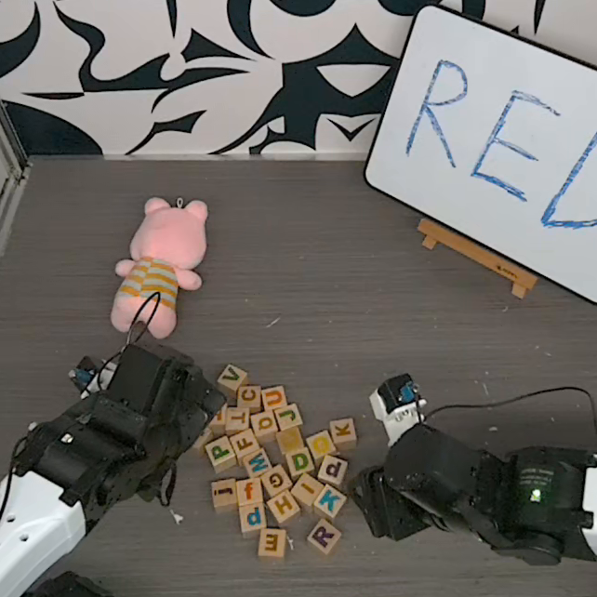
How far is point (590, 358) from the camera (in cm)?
99.4
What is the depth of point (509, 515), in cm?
56.1
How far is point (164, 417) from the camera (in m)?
0.64
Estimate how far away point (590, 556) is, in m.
0.54
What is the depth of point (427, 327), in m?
1.02
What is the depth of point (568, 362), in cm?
100.0
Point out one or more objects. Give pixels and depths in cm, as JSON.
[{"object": "wooden block purple R", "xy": [324, 536], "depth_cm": 81.1}, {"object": "wooden block brown E", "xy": [271, 542], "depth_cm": 80.9}, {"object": "small wooden easel", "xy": [523, 279], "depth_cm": 101.9}, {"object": "wooden block green P", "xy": [220, 453], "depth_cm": 87.4}, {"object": "wooden block green V", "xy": [232, 378], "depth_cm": 93.7}, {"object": "whiteboard with RED text", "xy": [567, 169], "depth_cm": 95.8}]
